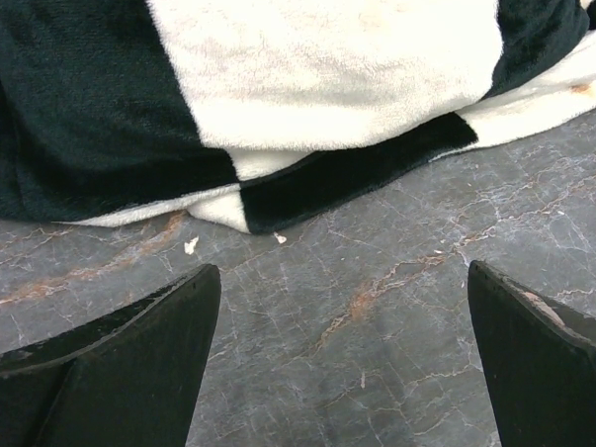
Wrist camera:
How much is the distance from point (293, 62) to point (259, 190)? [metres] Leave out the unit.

0.071

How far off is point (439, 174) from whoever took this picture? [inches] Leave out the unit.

9.8

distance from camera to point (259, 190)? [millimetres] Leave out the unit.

229

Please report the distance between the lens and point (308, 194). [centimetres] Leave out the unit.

23.4

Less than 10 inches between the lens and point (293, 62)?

Yes.

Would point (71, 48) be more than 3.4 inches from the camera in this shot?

Yes.

